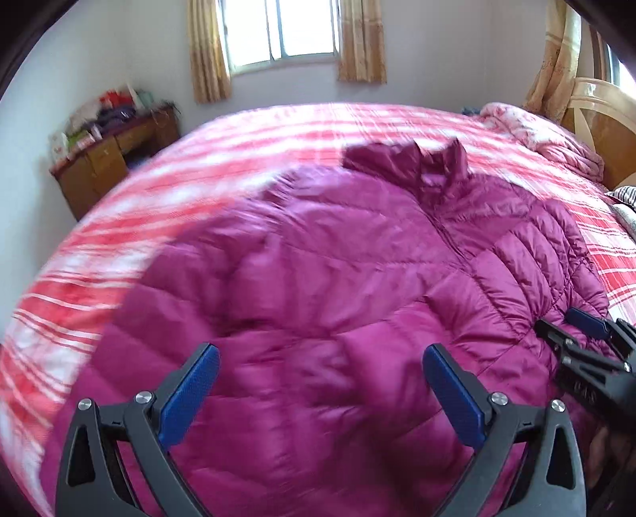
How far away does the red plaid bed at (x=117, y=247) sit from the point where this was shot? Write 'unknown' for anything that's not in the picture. 254 millimetres
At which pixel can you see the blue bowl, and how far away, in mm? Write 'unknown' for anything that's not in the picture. unknown
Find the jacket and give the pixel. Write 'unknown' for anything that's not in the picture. (x=338, y=278)
